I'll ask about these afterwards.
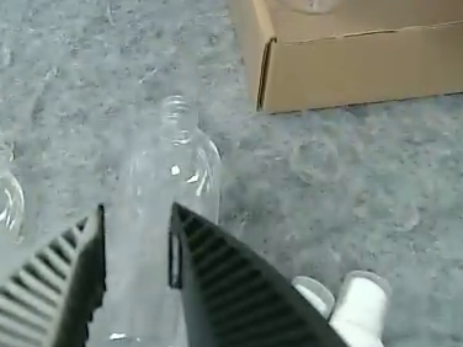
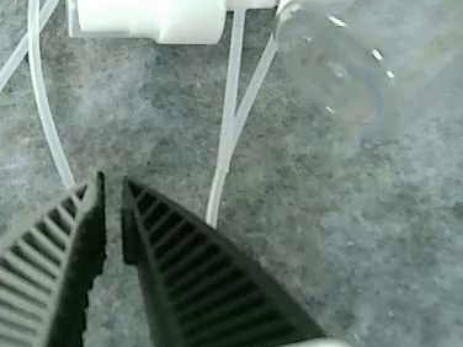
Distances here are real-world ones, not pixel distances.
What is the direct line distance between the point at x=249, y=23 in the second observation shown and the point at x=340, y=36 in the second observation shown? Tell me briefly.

2.5 cm or so.

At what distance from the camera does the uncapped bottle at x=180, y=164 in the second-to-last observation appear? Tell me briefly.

Roughly 28.3 cm from the viewpoint.

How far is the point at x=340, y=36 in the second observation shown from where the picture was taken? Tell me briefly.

Somewhere near 15.2 cm.

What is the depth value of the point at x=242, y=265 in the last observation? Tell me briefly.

I'd estimate 10.2 cm.

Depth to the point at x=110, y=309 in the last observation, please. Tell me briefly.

That's 13.6 cm.

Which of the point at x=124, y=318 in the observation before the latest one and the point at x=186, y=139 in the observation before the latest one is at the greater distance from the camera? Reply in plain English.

the point at x=186, y=139 in the observation before the latest one

